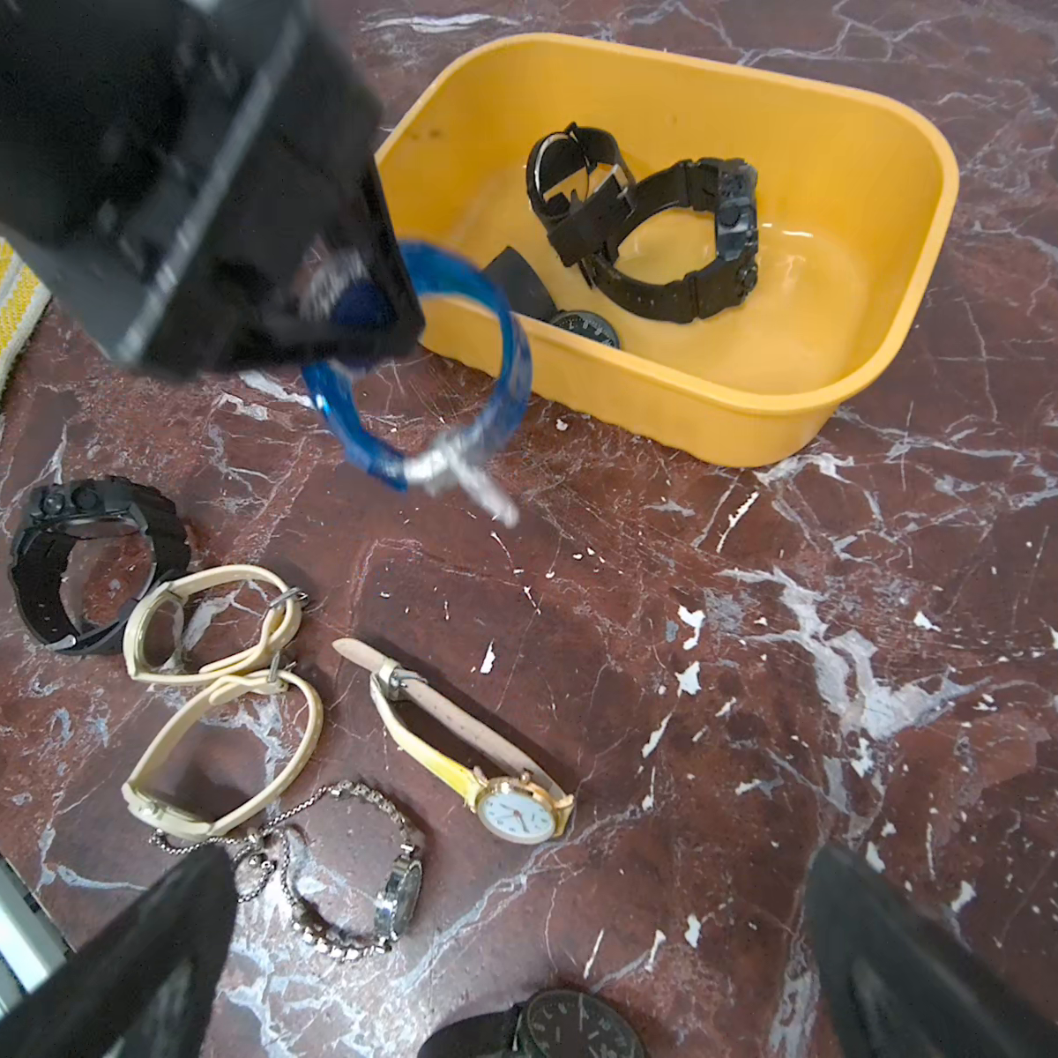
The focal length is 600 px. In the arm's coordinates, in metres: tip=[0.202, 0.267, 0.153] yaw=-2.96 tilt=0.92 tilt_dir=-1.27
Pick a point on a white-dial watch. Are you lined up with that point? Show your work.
White-dial watch: pixel (518, 810)
Where the gripper would land, going straight down: (578, 855)
Gap right in the picture ≈ -0.020 m
Gap up in the picture ≈ 0.014 m
Picture right, in the arm's axes = (cos(yaw), sin(yaw)) = (cos(-2.96), sin(-2.96)) = (-0.984, -0.181)
Picture up, in the arm's axes = (-sin(yaw), cos(yaw)) = (0.181, -0.984)
Move = gap right × picture right + gap up × picture up = -0.020 × (-0.984, -0.181) + 0.014 × (0.181, -0.984) = (0.022, -0.010) m
Target = tip + move = (0.202, 0.267) + (0.022, -0.010) = (0.224, 0.257) m
Distance to move = √(0.022² + (-0.010)²) = 0.024 m
Lined up (within 0.02 m)? 0.024 ≥ 0.02, so no
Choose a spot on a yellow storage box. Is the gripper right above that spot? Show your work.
Yellow storage box: pixel (696, 432)
Where the gripper would land, going straight down: (578, 855)
Gap right in the picture ≈ 0.058 m
Gap up in the picture ≈ 0.148 m
Picture right, in the arm's axes = (cos(yaw), sin(yaw)) = (cos(-2.96), sin(-2.96)) = (-0.984, -0.181)
Picture up, in the arm's axes = (-sin(yaw), cos(yaw)) = (0.181, -0.984)
Move = gap right × picture right + gap up × picture up = 0.058 × (-0.984, -0.181) + 0.148 × (0.181, -0.984) = (-0.030, -0.156) m
Target = tip + move = (0.202, 0.267) + (-0.030, -0.156) = (0.172, 0.111) m
Distance to move = √((-0.030)² + (-0.156)²) = 0.159 m
Lined up (within 0.02 m)? 0.159 ≥ 0.02, so no
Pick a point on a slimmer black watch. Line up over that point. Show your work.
Slimmer black watch: pixel (574, 176)
Where the gripper would land, going straight down: (578, 855)
Gap right in the picture ≈ 0.012 m
Gap up in the picture ≈ 0.322 m
Picture right, in the arm's axes = (cos(yaw), sin(yaw)) = (cos(-2.96), sin(-2.96)) = (-0.984, -0.181)
Picture up, in the arm's axes = (-sin(yaw), cos(yaw)) = (0.181, -0.984)
Move = gap right × picture right + gap up × picture up = 0.012 × (-0.984, -0.181) + 0.322 × (0.181, -0.984) = (0.046, -0.319) m
Target = tip + move = (0.202, 0.267) + (0.046, -0.319) = (0.248, -0.052) m
Distance to move = √(0.046² + (-0.319)²) = 0.322 m
Lined up before moving (within 0.02 m)? 0.322 ≥ 0.02, so no
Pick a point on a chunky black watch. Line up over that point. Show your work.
Chunky black watch: pixel (689, 239)
Where the gripper would land, going straight down: (578, 855)
Gap right in the picture ≈ 0.072 m
Gap up in the picture ≈ 0.278 m
Picture right, in the arm's axes = (cos(yaw), sin(yaw)) = (cos(-2.96), sin(-2.96)) = (-0.984, -0.181)
Picture up, in the arm's axes = (-sin(yaw), cos(yaw)) = (0.181, -0.984)
Move = gap right × picture right + gap up × picture up = 0.072 × (-0.984, -0.181) + 0.278 × (0.181, -0.984) = (-0.021, -0.287) m
Target = tip + move = (0.202, 0.267) + (-0.021, -0.287) = (0.181, -0.020) m
Distance to move = √((-0.021)² + (-0.287)²) = 0.288 m
Lined up before moving (within 0.02 m)? 0.288 ≥ 0.02, so no
